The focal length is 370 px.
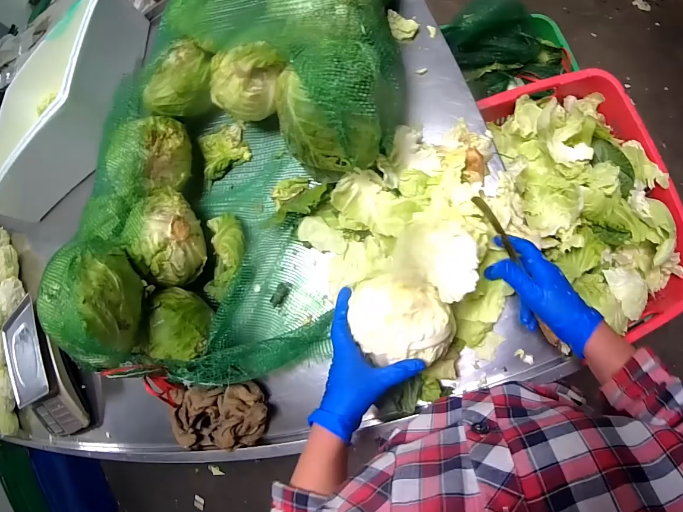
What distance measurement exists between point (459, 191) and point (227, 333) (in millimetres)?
377

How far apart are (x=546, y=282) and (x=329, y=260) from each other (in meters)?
0.308

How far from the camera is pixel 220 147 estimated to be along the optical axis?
0.600 m

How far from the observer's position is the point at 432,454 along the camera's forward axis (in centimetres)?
24.7

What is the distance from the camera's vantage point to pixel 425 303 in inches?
15.47

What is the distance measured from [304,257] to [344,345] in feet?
0.587

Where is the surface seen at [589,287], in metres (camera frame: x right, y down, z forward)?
(0.483, 0.072, 0.601)

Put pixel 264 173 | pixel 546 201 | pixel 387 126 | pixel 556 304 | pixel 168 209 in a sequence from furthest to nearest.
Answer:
pixel 546 201, pixel 264 173, pixel 168 209, pixel 387 126, pixel 556 304

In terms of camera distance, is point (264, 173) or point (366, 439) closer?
point (366, 439)

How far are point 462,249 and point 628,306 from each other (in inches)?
18.12

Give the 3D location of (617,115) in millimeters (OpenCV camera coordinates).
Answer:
(622, -326, 619)

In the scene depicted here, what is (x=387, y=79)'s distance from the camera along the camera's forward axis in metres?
0.423

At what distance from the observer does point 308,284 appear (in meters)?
0.544

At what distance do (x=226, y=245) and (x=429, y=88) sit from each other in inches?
15.71

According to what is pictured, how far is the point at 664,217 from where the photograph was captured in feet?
1.746

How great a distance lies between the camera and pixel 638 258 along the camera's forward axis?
0.608 meters

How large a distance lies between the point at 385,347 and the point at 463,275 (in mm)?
117

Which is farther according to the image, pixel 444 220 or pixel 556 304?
pixel 444 220

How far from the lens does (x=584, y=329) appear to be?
0.314 m

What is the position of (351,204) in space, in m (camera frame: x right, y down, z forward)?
(0.013, -0.071, 0.508)

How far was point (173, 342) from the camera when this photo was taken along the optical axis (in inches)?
18.30

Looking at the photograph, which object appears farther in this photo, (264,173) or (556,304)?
(264,173)

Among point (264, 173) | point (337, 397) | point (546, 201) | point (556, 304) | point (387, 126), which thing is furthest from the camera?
point (546, 201)
